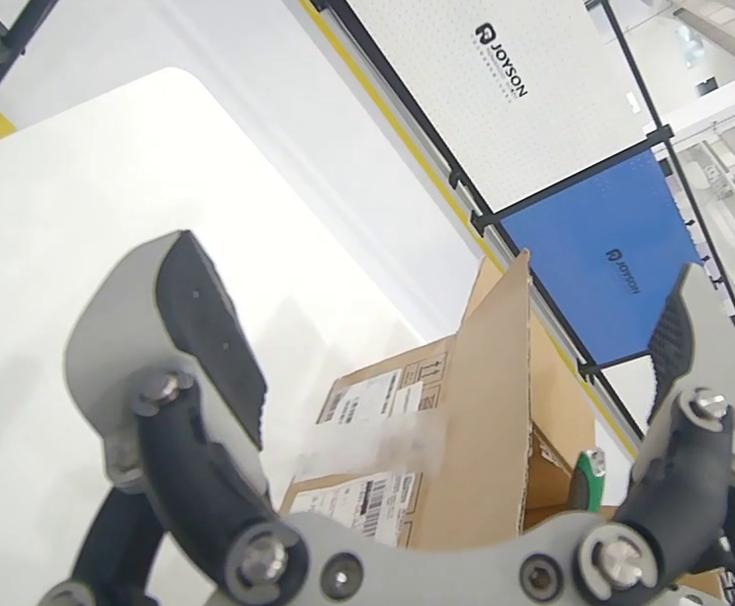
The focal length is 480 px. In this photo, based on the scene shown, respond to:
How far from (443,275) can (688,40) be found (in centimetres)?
483.5

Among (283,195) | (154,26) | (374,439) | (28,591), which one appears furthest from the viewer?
(154,26)

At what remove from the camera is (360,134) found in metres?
2.149

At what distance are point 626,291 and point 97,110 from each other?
126.77 inches

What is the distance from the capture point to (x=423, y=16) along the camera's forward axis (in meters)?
2.135

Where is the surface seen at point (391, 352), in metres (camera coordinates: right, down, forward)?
(0.032, 0.064, 0.631)

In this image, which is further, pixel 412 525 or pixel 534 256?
pixel 534 256

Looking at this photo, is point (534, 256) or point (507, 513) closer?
point (507, 513)

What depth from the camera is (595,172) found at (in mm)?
2464

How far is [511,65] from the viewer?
7.172 feet

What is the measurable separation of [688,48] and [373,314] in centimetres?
607.3

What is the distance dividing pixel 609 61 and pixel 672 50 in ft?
12.588

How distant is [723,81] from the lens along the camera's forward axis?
4.585 meters

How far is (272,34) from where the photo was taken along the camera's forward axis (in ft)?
6.121

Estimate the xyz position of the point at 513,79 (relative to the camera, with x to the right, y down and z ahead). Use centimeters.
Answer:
(73.9, -114.1, 223.3)

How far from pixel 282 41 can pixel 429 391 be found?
6.358ft

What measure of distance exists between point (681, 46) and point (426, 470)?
20.597 feet

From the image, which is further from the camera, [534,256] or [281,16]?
[534,256]

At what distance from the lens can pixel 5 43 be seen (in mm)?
621

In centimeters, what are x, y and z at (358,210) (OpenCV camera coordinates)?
(-3.5, -38.1, 194.3)

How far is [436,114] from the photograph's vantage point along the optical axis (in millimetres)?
2481

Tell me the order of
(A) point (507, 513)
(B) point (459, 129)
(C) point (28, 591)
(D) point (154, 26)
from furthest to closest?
(B) point (459, 129) → (D) point (154, 26) → (C) point (28, 591) → (A) point (507, 513)

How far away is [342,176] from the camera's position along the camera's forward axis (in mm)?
1933
